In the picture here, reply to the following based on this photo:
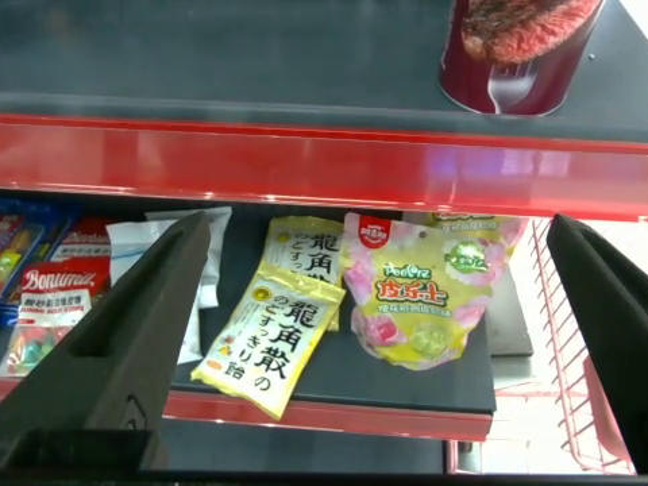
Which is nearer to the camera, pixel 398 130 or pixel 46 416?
pixel 46 416

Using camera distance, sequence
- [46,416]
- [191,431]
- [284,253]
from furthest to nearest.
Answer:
1. [191,431]
2. [284,253]
3. [46,416]

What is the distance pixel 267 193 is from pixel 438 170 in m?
0.09

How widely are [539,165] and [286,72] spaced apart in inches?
5.74

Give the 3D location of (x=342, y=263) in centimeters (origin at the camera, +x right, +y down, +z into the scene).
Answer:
(2.1, 2.4, 50.6)

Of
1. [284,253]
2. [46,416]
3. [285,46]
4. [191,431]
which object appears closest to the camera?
[46,416]

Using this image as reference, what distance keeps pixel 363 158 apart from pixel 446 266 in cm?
27.1

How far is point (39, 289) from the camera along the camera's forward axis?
0.63 m

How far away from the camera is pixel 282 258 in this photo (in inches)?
26.08

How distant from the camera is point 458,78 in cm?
21.5

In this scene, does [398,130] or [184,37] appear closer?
[398,130]

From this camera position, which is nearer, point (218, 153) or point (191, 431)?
point (218, 153)

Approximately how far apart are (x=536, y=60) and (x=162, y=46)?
21.5 centimetres

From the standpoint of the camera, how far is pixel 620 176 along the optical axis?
0.703 ft

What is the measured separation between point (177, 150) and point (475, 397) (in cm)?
47.6

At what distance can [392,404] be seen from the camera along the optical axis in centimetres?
54.3

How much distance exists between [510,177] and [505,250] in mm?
266

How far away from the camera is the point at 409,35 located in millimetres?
275

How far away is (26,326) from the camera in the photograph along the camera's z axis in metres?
0.61

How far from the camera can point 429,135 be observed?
22.0 centimetres

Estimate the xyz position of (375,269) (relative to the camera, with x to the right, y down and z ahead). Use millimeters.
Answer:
(59, 30, 492)

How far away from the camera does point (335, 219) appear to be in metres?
0.71

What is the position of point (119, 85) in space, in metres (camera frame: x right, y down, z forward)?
(-0.113, -0.087, 0.247)
